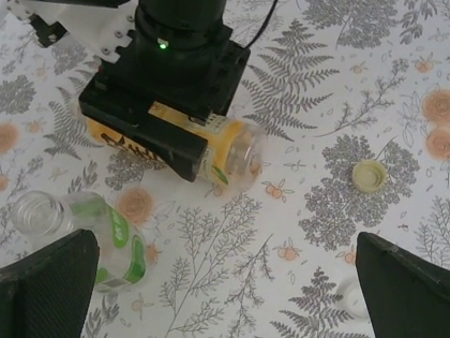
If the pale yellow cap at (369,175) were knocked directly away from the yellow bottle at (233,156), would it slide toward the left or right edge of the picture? Right
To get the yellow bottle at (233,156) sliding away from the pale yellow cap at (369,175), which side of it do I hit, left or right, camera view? Right
